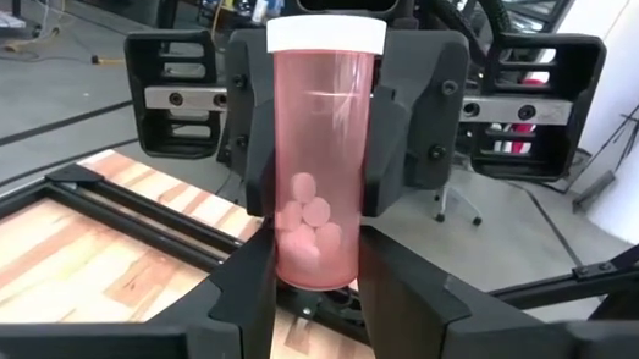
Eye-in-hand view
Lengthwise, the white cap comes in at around three centimetres.
